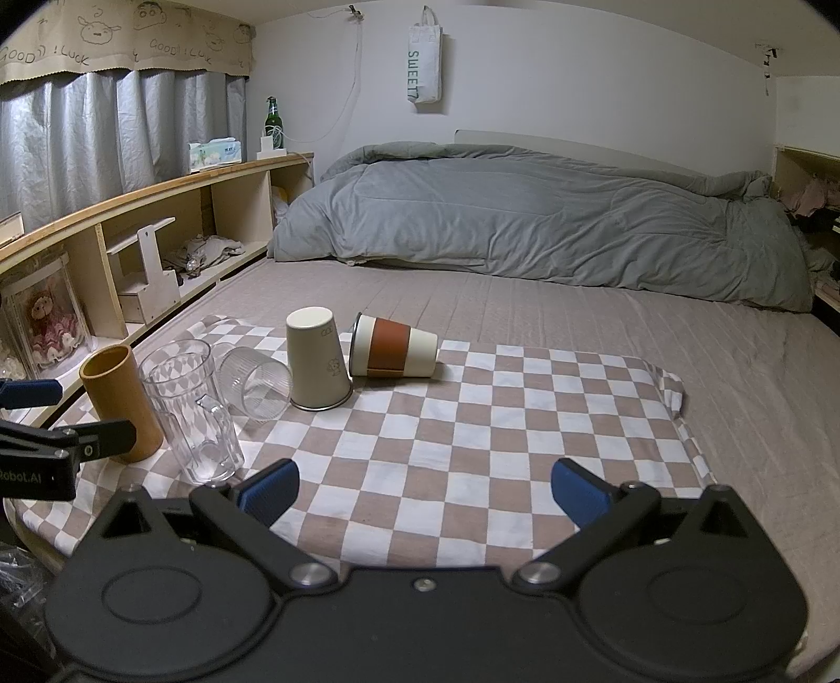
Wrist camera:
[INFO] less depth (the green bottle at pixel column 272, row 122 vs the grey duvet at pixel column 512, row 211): grey duvet
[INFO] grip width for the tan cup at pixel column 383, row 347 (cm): 7
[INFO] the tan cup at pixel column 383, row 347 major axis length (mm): 104
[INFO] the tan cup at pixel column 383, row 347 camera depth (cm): 47
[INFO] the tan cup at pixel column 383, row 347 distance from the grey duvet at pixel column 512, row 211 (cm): 78
